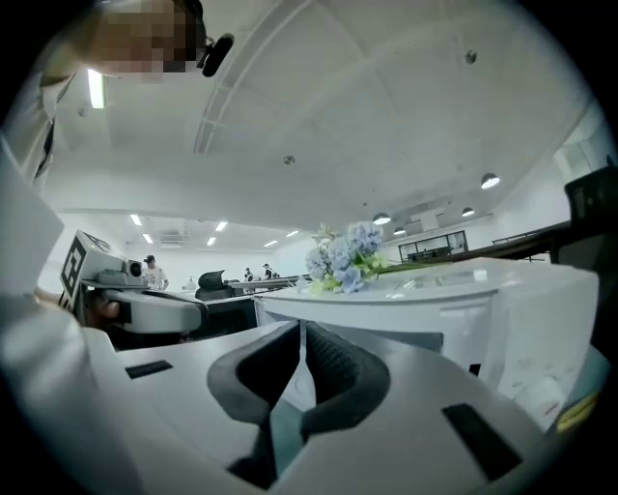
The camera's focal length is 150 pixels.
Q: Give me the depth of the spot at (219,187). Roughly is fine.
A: 233 centimeters
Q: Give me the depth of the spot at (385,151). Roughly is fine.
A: 274 centimeters
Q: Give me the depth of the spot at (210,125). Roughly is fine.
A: 154 centimeters
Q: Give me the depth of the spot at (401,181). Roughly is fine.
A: 365 centimeters
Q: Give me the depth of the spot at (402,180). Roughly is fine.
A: 362 centimeters
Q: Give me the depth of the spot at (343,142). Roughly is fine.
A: 254 centimeters
